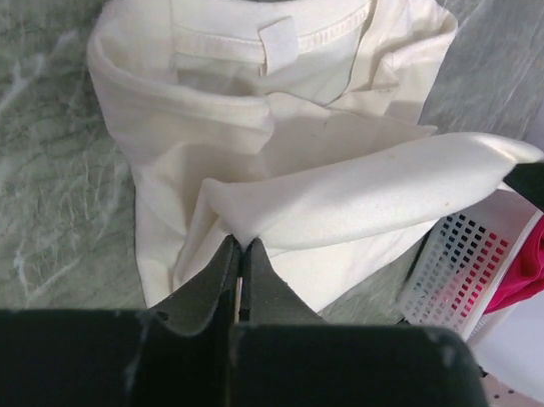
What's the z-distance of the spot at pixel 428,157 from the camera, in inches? 9.0in
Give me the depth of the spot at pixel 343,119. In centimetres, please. 26.7cm
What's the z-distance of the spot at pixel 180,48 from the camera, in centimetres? 17.5cm
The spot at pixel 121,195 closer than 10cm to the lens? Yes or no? no
